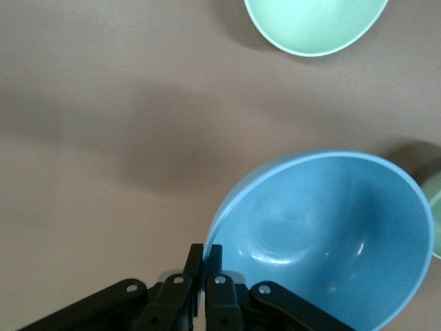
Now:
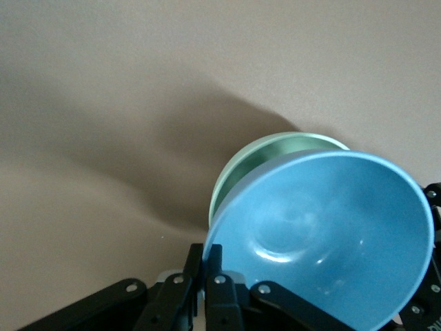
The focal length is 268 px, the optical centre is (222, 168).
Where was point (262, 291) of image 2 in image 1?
on the gripper
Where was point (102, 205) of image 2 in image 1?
hidden
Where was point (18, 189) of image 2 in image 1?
hidden
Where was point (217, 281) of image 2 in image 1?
on the gripper
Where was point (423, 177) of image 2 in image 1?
out of view
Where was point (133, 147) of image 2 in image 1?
hidden
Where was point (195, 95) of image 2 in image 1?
[361, 136]
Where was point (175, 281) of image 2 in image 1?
on the gripper
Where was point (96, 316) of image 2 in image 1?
on the gripper
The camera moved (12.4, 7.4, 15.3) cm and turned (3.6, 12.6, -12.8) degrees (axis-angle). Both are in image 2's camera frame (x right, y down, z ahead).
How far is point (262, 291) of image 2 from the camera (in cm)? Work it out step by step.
Same point in image 1: it moves with the camera, so can't triangulate
Depth ≈ 10.8 cm
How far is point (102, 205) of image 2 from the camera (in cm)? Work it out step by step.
Same point in image 1: hidden, so can't triangulate
Depth ≈ 24.1 cm
